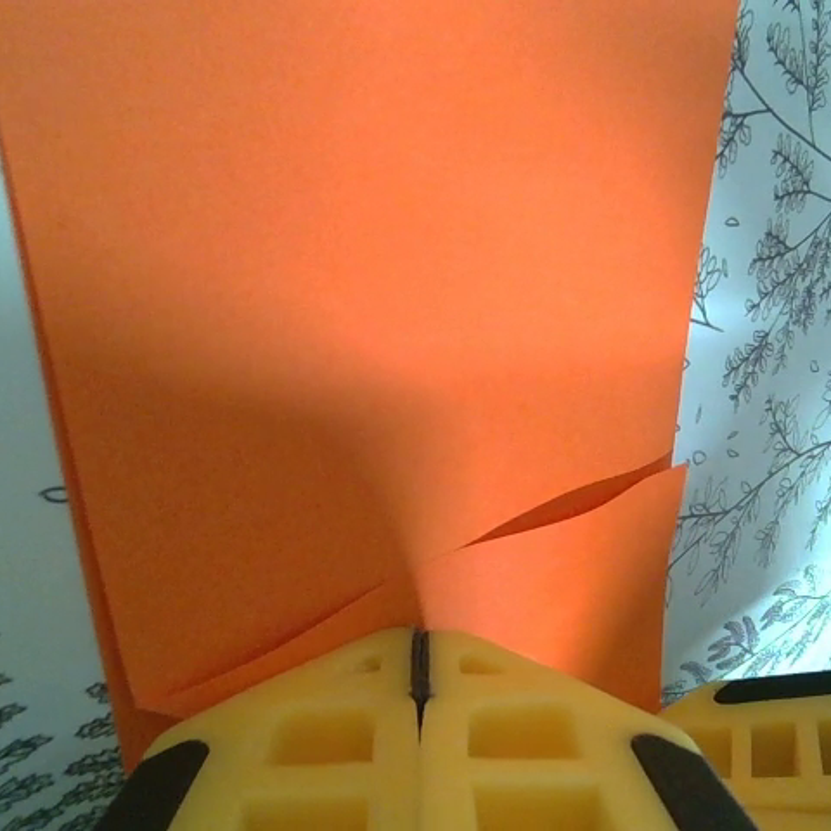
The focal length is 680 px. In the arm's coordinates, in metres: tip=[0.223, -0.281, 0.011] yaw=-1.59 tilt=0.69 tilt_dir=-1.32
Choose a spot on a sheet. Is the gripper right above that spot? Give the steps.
Sheet: pixel (366, 260)
Where the gripper would land: (410, 658)
Offset right in the picture ≈ -0.006 m
Offset up in the picture ≈ 0.055 m
Picture right, in the arm's axes = (cos(yaw), sin(yaw)) = (cos(-1.59), sin(-1.59)) = (-0.019, -1.000)
Picture up, in the arm's axes = (-sin(yaw), cos(yaw)) = (1.000, -0.019)
Move = offset right × picture right + offset up × picture up = -0.006 × (-0.019, -1.000) + 0.055 × (1.000, -0.019) = (0.055, 0.005) m
New position = tip + move = (0.223, -0.281) + (0.055, 0.005) = (0.278, -0.276) m
Distance to move = √(0.055² + 0.005²) = 0.055 m
Lined up (within 0.02 m)? 0.055 ≥ 0.02, so no
